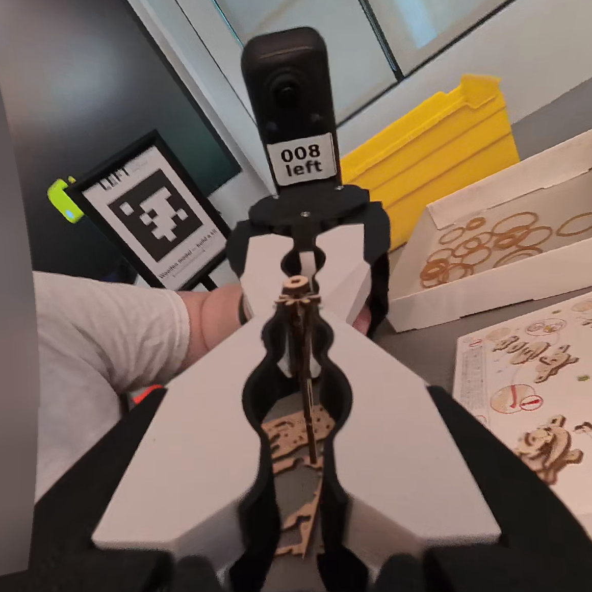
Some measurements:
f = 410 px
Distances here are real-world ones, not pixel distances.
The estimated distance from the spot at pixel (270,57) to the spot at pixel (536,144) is 42.4 cm.
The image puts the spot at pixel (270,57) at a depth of 22.1 cm.
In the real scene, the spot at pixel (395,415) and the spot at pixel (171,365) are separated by 42.7 cm, point to point.
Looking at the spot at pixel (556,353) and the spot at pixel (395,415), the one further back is the spot at pixel (556,353).
